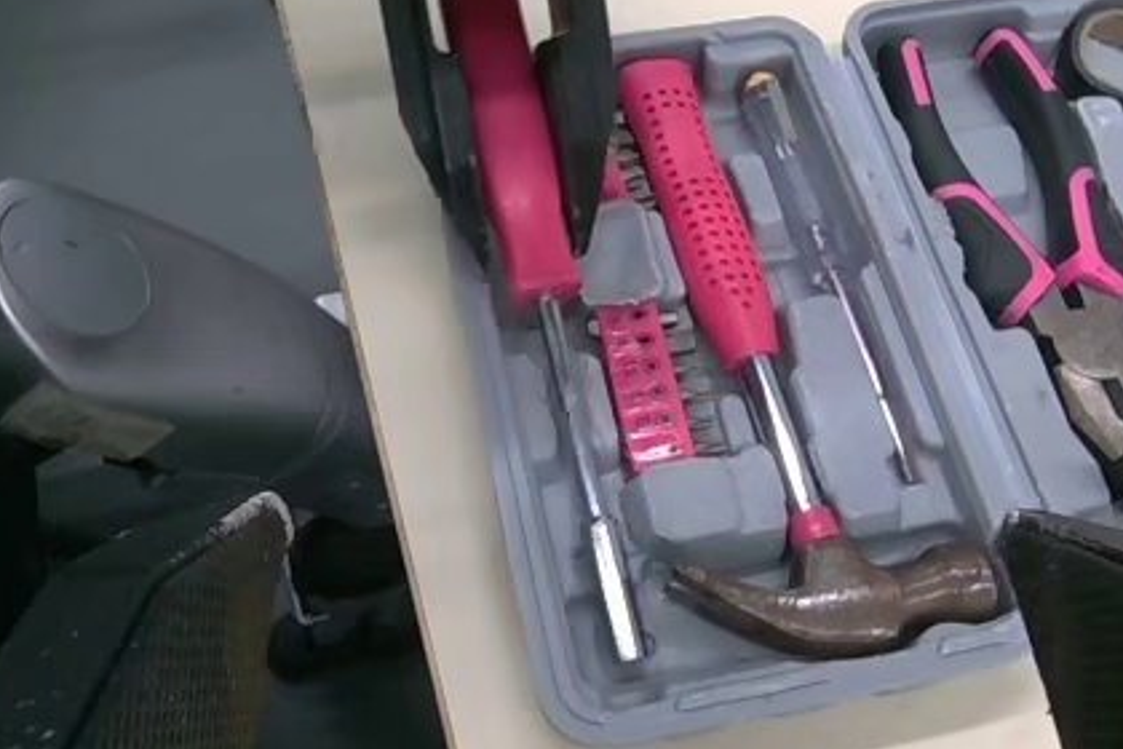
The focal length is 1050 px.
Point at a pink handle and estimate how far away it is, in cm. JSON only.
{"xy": [482, 12], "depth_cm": 24.2}
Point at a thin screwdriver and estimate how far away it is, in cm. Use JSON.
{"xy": [768, 119], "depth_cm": 30.0}
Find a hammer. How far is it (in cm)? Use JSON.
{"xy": [846, 608], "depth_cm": 23.6}
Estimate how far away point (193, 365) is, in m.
0.386
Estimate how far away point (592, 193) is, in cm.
25.0
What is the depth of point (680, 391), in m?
0.263
